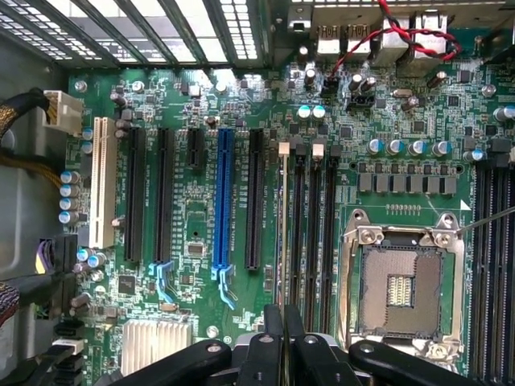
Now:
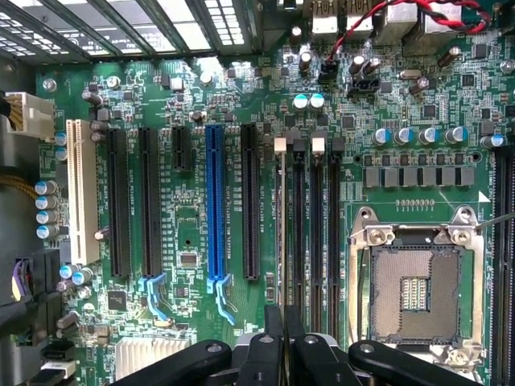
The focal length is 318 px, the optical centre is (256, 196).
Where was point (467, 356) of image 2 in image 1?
[447, 350]
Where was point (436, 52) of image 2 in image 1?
[426, 75]
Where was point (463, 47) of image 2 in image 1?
[449, 71]
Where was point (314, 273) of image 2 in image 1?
[309, 267]
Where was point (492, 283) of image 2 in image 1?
[470, 284]
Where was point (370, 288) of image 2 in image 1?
[360, 283]
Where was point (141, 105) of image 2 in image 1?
[161, 108]
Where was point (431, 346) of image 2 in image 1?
[414, 340]
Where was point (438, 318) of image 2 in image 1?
[420, 315]
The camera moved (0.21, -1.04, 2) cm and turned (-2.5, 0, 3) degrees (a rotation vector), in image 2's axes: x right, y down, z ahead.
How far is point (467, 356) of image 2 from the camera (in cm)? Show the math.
Same point in image 1: (447, 350)
Lens distortion: small
With the camera's turn undone = (447, 350) rotated by (2.5, 0, -3) degrees = (451, 323)
Shift in y = 323 - 356 = -33 px
Pixels from centre = 323 - 196 = 127 px
Depth = (focal length * move down - pixels from centre * move ahead) / shift = (318 * (-1.04) - 127 * 2) / (-33) = (-330.72 - 254) / (-33) = -584.72 / (-33) = 17.7 cm
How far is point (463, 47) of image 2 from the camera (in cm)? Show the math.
Same point in image 1: (449, 71)
Lens distortion: small
With the camera's turn undone = (449, 71) rotated by (2.5, 0, -3) degrees = (445, 44)
Shift in x = 445 - 463 = -18 px
Pixels from centre = 445 - 256 = 189 px
Depth = (focal length * move right - pixels from centre * move ahead) / shift = (318 * 0.21 - 189 * 2) / (-18) = (66.78 - 378) / (-18) = -311.22 / (-18) = 17.3 cm
